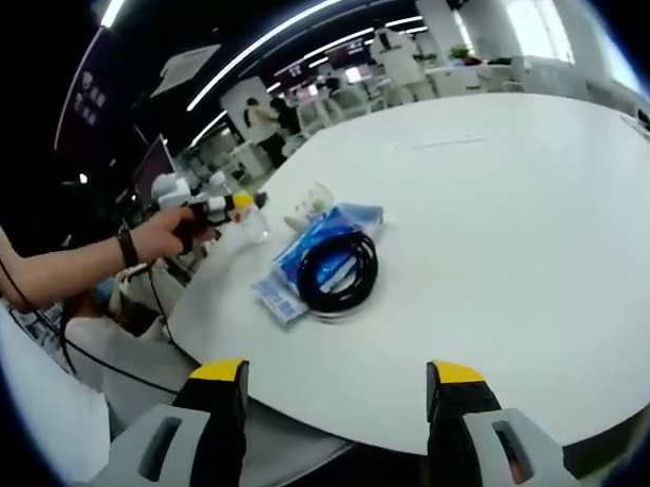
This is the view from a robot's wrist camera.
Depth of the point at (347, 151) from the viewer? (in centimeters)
~66.8cm

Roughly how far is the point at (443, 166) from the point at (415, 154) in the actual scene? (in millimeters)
~100mm

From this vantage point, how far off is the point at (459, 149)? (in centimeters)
~40.2cm

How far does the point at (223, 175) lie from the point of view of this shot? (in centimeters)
~41.4cm

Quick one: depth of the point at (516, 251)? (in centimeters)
~19.4cm

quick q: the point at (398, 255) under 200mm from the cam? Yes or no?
no

